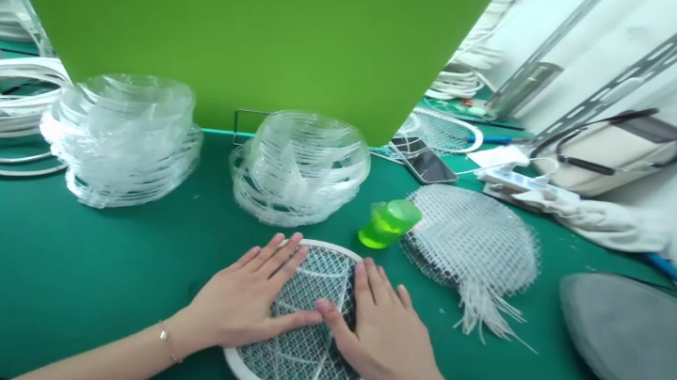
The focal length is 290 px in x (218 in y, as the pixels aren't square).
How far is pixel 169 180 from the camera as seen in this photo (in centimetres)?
40.5

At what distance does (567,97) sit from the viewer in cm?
89.3

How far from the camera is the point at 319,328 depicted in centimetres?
32.3

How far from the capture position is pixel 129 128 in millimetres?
333

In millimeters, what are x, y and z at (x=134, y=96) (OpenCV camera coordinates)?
(-315, -195, 401)

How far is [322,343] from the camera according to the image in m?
0.32

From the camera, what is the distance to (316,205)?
1.366 feet

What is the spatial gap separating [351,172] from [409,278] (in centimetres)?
20.9

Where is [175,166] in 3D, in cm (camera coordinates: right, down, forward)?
(-24.8, -4.9, 40.6)

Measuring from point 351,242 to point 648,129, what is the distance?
0.58 metres

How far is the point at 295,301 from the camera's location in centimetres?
34.3

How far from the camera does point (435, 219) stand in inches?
19.51

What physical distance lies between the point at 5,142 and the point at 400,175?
713 mm

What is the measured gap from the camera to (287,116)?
1.591ft

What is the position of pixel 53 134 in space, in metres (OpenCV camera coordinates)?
(-0.332, -0.088, 0.279)

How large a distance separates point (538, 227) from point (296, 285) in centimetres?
46.3
